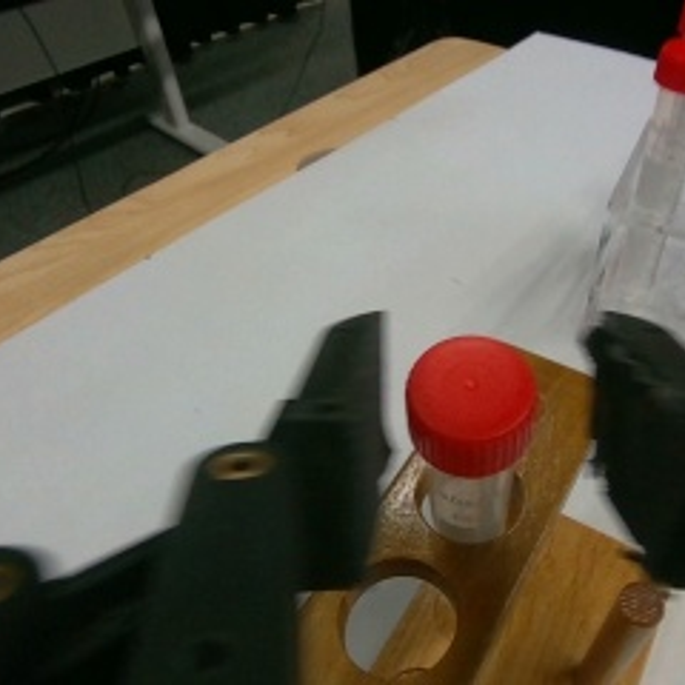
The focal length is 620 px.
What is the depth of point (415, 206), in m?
0.363
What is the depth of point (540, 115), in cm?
44.1
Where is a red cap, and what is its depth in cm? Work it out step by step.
Position in the image: (469, 392)
Edge pixels: (470, 338), (470, 478)
Apparent span = 478 − 338 = 140 px
Physical span ≈ 2.2 cm
Depth = focal length × physical span ÷ apparent span = 620 × 2.2 ÷ 140 = 9.7 cm
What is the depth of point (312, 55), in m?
2.077
